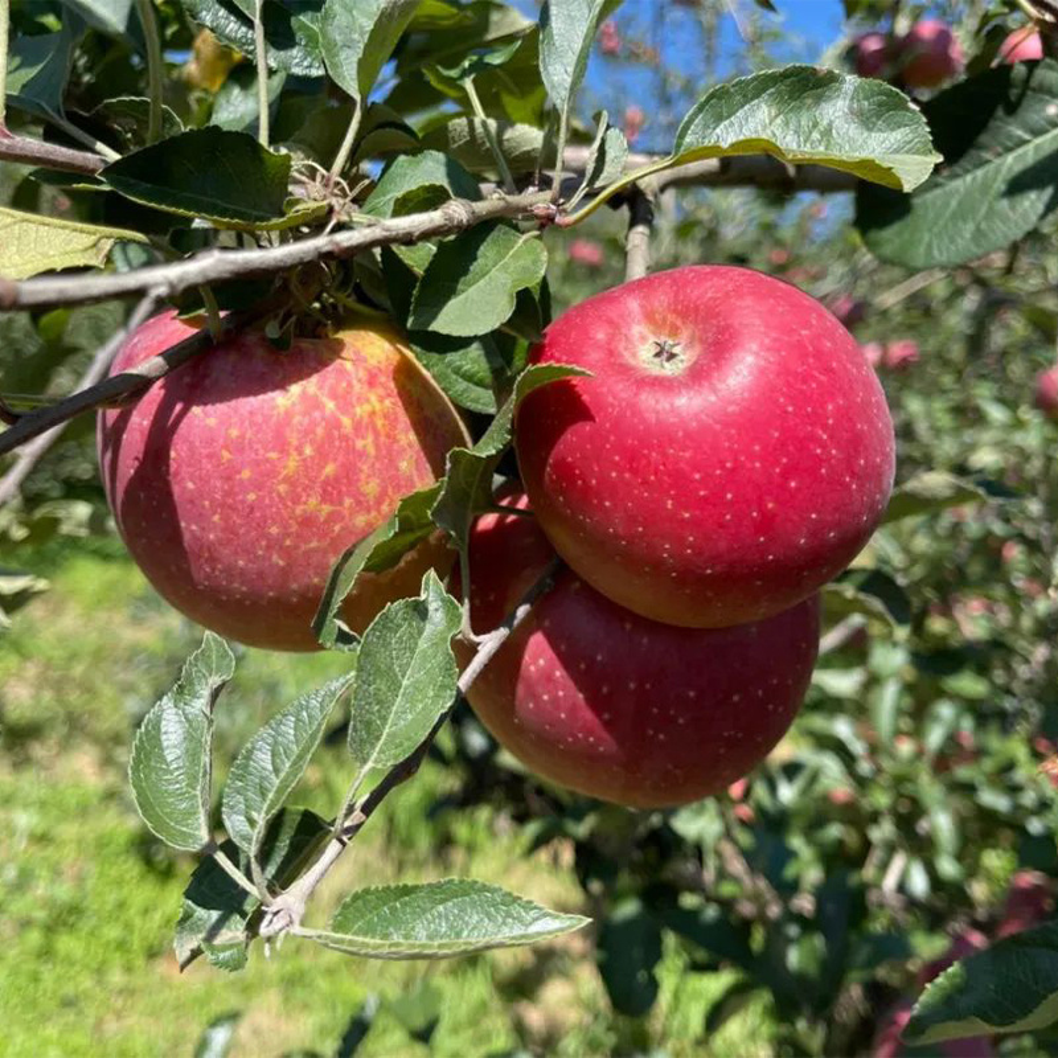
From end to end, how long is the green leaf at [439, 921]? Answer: I'd say 5.8 centimetres.
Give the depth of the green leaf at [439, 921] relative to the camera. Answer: Depth: 37.6 centimetres.
